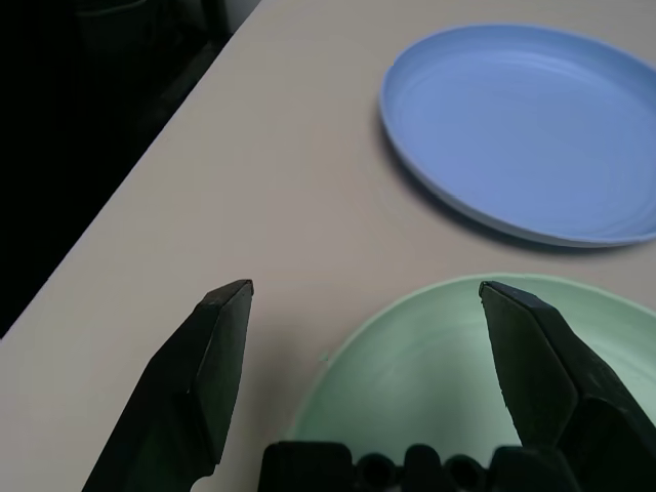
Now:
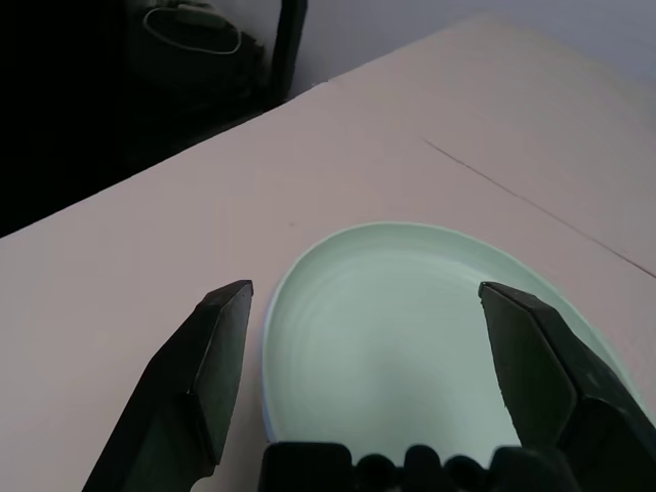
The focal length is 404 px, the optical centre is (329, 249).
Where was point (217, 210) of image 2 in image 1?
[286, 74]
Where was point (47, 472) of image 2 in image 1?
[299, 270]
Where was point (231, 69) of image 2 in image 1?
[150, 17]
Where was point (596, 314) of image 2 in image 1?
[637, 41]
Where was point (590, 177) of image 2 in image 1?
out of view
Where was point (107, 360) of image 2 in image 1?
[284, 197]
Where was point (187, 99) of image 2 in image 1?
[125, 65]
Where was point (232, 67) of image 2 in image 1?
[150, 14]
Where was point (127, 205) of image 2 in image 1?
[211, 97]
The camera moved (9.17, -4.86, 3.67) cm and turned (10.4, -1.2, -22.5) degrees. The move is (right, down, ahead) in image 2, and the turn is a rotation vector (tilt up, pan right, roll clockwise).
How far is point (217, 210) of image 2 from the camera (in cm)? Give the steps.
Same point in image 1: (286, 74)
Lens distortion: small
Without the rotation = (286, 74) rotated by (-10.4, 1.2, 22.5) degrees = (349, 153)
Parallax in x = 349 - 217 = 132 px
Pixels from centre = 349 - 329 = 20 px
Depth = (focal length × move right - pixels from centre × move ahead) / parallax = (404 × 9.17 - 20 × 3.67) / 132 = (3704.68 - 73.4) / 132 = 3631.28 / 132 = 27.5 cm
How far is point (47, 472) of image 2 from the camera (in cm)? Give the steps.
Same point in image 1: (299, 270)
Lens distortion: small
Without the rotation = (299, 270) rotated by (-10.4, 1.2, 22.5) degrees = (286, 331)
Parallax in x = 286 - 47 = 239 px
Pixels from centre = 286 - 329 = -43 px
Depth = (focal length × move right - pixels from centre × move ahead) / parallax = (404 × 9.17 - (-43) × 3.67) / 239 = (3704.68 - (-157.81)) / 239 = 3862.49 / 239 = 16.2 cm
